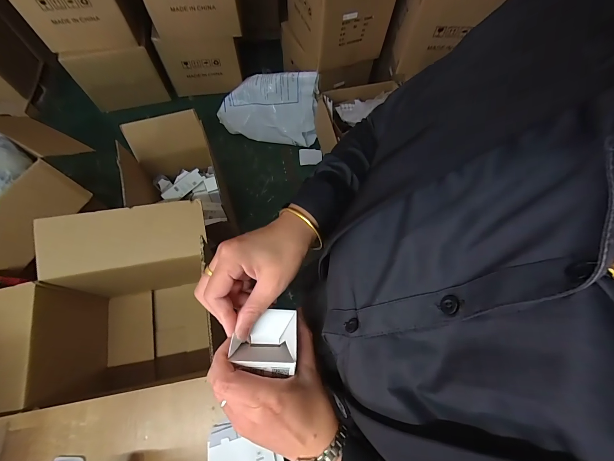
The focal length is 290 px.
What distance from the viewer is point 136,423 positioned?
60.3 centimetres

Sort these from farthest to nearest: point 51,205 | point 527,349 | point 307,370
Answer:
point 51,205, point 307,370, point 527,349

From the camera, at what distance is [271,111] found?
167.5cm

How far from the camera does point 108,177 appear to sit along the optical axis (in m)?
1.793

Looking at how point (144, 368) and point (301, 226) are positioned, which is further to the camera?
point (144, 368)

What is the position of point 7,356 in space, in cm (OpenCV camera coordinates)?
(-75.2, 31.7, 71.6)

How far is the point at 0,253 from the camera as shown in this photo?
42.16 inches

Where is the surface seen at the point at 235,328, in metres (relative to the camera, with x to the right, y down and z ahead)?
(-0.071, 0.097, 0.281)

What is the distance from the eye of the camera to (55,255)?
2.468 ft

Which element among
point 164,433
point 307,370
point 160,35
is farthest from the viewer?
point 160,35

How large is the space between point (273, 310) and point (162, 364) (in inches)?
36.37

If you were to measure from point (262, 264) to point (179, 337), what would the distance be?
976 mm

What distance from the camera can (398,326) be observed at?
19.4 centimetres

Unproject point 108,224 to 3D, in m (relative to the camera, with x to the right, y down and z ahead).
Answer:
(-0.545, -0.015, 0.783)

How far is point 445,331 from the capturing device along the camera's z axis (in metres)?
0.177

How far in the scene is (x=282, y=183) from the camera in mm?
1711

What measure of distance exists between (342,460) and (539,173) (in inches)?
10.99

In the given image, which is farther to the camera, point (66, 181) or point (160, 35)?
point (160, 35)

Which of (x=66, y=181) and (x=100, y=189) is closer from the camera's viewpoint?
(x=66, y=181)

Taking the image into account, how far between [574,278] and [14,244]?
158.0 cm

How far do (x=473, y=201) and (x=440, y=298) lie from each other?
0.063 meters

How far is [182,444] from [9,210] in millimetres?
1115

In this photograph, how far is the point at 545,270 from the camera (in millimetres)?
133
